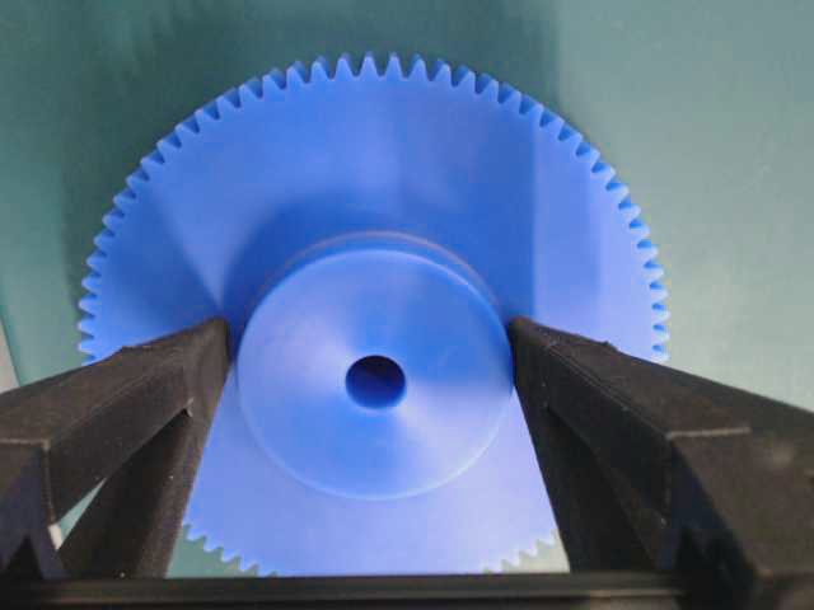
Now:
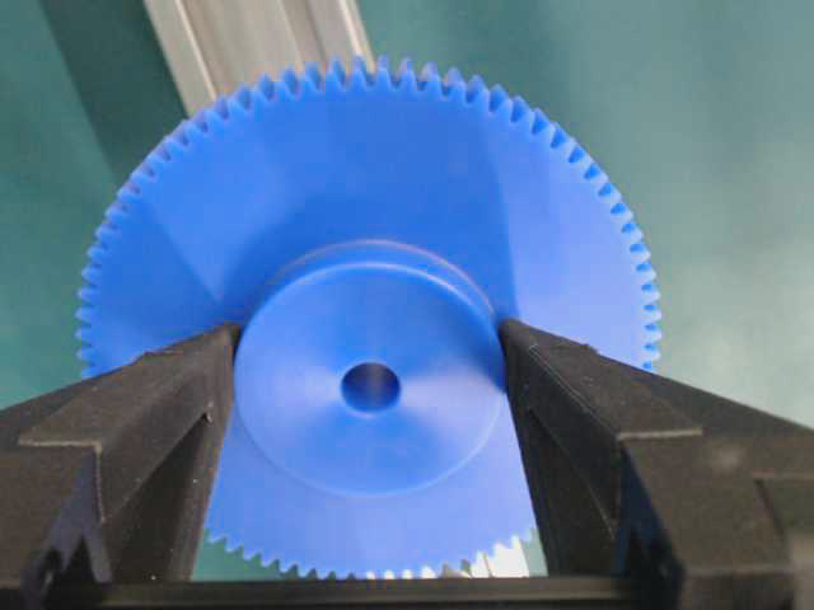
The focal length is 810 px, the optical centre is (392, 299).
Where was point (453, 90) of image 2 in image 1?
moved
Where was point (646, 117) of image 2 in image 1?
out of view
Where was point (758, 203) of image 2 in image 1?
out of view
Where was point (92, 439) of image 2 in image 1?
on the gripper
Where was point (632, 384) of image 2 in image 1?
on the gripper
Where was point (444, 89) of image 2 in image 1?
moved
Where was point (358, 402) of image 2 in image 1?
moved
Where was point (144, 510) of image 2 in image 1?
on the gripper
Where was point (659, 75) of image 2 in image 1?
out of view
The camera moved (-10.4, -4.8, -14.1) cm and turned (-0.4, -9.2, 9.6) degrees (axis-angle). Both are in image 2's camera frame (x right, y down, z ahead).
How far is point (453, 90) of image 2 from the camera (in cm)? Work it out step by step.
Same point in image 1: it moved, so can't triangulate
Depth by eye ≈ 14.7 cm
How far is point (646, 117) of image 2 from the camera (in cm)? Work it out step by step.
Same point in image 1: out of view, so can't triangulate
Depth by eye ≈ 28.6 cm
